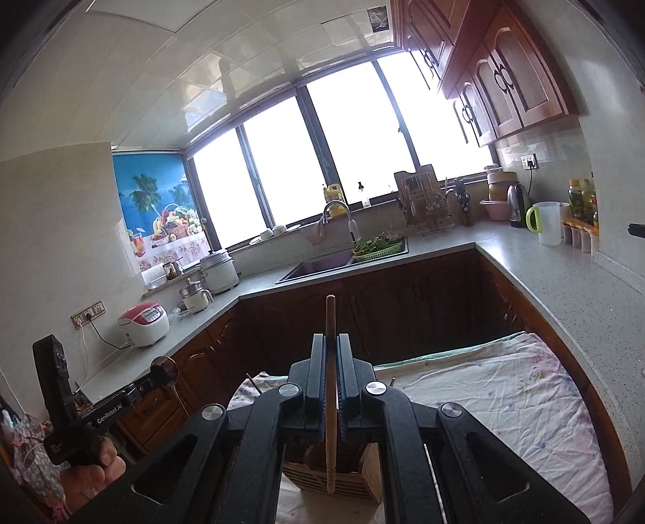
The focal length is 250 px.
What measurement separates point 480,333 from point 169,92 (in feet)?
8.113

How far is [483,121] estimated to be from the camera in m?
0.919

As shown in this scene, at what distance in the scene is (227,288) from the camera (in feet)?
5.950

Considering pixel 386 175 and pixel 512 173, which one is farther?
pixel 386 175

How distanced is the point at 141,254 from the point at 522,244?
7.719 feet

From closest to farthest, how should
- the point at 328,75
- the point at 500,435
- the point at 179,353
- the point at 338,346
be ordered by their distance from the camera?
the point at 338,346 → the point at 500,435 → the point at 179,353 → the point at 328,75

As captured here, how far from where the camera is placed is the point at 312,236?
1840 millimetres

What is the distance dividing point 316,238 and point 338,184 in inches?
17.54

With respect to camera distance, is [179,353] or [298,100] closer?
[179,353]

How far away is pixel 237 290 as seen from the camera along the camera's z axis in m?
1.719

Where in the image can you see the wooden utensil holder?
[335,480]

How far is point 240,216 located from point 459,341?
2.060m

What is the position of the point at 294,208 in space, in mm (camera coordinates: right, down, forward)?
(-283, -575, 2051)

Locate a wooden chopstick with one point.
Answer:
(331, 363)

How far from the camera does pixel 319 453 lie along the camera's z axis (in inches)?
9.93

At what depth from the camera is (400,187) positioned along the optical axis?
4.749 feet

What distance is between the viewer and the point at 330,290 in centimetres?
134.1

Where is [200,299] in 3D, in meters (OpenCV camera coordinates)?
(-0.829, 0.151, 1.467)

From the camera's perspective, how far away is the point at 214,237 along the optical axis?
2302 millimetres
